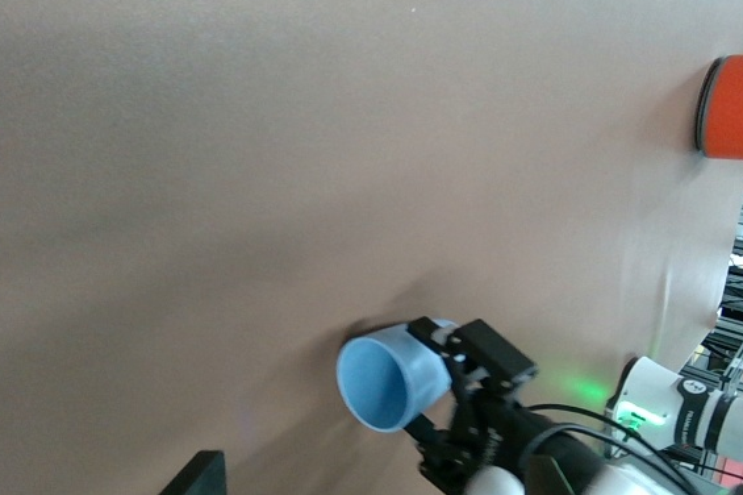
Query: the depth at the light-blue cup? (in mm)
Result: 386
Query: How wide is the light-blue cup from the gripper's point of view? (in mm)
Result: 80
